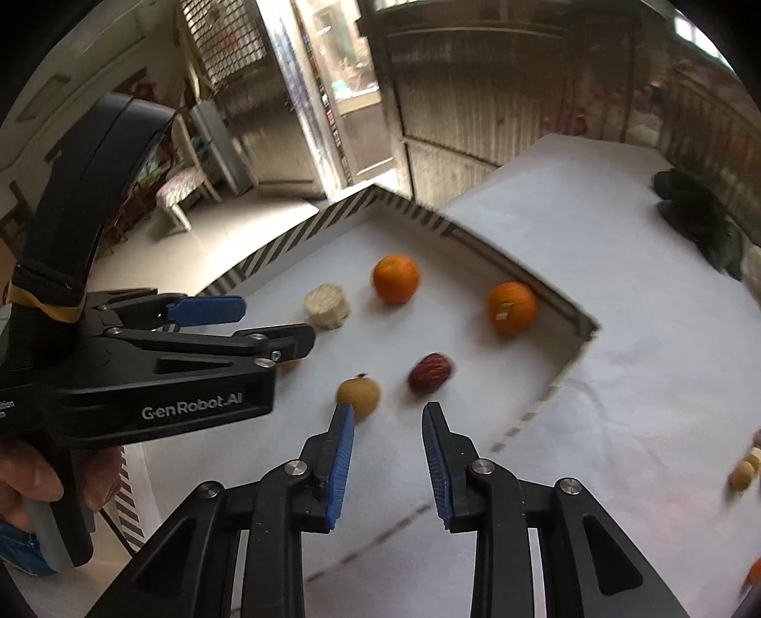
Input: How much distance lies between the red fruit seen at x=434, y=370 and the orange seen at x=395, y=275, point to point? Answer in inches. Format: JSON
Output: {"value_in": 2.7}
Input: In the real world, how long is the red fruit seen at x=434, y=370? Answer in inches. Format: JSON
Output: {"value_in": 1.1}
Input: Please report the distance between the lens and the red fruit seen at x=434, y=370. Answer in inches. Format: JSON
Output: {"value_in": 6.2}
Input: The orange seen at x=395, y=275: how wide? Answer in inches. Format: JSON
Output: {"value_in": 1.3}
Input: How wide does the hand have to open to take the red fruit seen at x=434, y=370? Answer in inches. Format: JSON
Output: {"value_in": 0.7}
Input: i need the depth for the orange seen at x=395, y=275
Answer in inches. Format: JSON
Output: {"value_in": 7.5}
